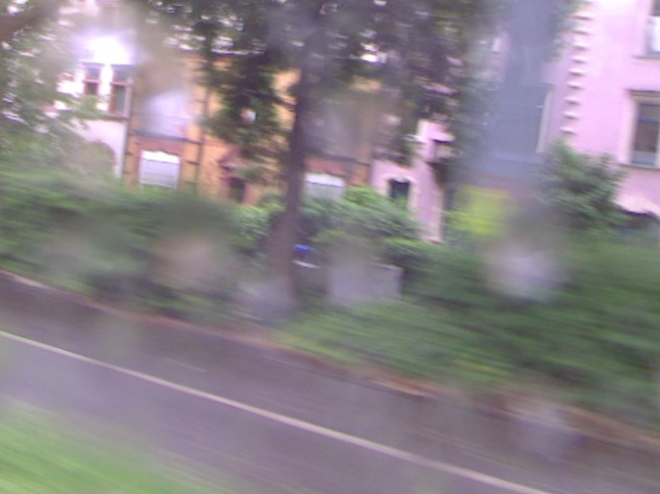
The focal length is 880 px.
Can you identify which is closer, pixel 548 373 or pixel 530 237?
pixel 548 373

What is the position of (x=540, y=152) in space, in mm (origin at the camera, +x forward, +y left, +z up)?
(6870, -1620, 706)

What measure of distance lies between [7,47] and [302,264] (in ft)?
50.0

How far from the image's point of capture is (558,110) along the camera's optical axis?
6.95 meters

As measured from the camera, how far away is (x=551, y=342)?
6.27 meters

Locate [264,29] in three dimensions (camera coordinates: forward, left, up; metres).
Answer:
(19.98, 1.50, 4.79)

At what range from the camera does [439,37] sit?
21144 millimetres

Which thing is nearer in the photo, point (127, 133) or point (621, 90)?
point (621, 90)

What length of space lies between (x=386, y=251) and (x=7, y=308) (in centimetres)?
1933

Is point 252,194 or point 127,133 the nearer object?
point 252,194

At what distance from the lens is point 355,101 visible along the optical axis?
25.4 meters

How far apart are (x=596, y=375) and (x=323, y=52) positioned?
775 inches

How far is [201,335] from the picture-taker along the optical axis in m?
7.61

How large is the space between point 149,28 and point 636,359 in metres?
19.1

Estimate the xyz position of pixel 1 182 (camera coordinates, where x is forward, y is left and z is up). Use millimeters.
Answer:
(9419, 3587, 680)

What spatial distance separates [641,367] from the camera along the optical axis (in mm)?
6070

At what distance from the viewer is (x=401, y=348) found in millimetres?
6683

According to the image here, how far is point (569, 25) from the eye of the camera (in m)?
6.92

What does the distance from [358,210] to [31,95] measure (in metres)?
11.0

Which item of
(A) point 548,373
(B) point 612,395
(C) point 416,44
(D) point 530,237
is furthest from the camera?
(C) point 416,44

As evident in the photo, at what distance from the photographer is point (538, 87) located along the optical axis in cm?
687

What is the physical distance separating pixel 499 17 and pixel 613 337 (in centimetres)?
261

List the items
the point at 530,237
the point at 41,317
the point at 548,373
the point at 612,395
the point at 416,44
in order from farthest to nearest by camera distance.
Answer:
1. the point at 416,44
2. the point at 41,317
3. the point at 530,237
4. the point at 548,373
5. the point at 612,395
